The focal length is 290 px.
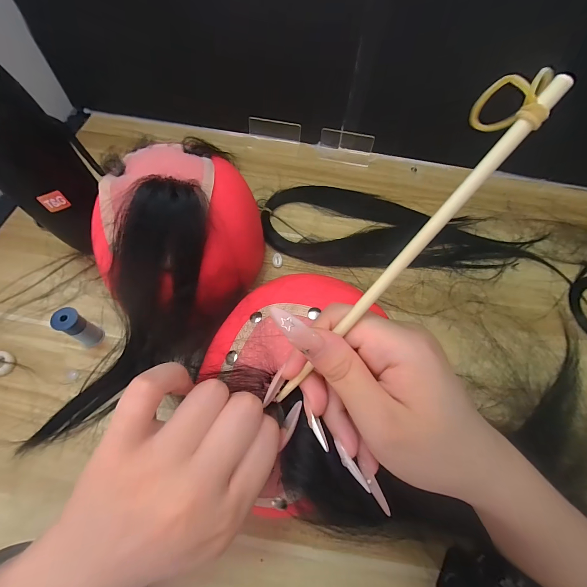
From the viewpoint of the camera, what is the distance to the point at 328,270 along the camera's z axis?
360 mm

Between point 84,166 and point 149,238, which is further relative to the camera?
point 84,166

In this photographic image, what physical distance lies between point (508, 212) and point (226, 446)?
472 millimetres

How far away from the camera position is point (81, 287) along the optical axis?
1.089 feet

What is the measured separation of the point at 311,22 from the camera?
1.790 ft

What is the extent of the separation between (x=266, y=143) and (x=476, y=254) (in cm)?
34.9

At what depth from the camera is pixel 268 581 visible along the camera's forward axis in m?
0.222

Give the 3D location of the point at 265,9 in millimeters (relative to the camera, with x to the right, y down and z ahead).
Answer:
(-51, -512, 529)

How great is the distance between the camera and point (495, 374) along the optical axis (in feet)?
1.009

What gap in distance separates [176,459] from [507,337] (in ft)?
1.164

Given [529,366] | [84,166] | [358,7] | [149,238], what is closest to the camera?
[149,238]

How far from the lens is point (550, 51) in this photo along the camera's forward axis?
2.012 feet

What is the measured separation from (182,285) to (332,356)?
166 millimetres

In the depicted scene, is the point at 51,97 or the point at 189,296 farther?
the point at 51,97

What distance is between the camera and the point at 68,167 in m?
0.272

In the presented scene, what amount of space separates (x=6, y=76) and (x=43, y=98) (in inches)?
10.53

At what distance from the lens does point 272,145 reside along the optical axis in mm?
463

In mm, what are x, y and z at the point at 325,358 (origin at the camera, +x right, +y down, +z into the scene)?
(15, 31, 137)

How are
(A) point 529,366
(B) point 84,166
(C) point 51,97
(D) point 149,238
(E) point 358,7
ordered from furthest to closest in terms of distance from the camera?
(E) point 358,7 > (C) point 51,97 > (A) point 529,366 > (B) point 84,166 > (D) point 149,238

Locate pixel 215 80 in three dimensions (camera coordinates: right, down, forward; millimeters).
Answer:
(-153, -418, 576)

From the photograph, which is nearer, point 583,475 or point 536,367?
point 583,475

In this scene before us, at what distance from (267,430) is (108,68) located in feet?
2.072

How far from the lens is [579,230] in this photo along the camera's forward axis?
0.408 metres
